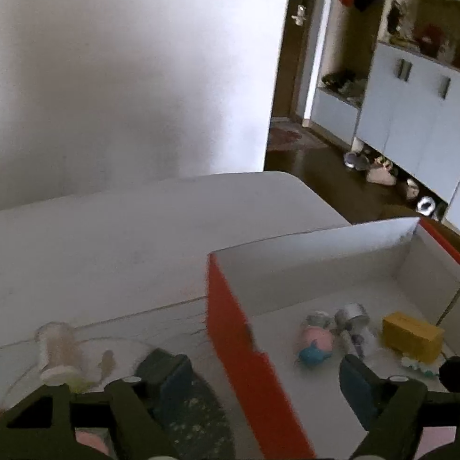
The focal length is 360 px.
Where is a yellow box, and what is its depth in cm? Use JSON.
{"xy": [417, 338], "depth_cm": 35.2}
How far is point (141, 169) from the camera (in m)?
1.188
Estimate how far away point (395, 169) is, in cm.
224.8
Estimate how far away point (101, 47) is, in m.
0.820
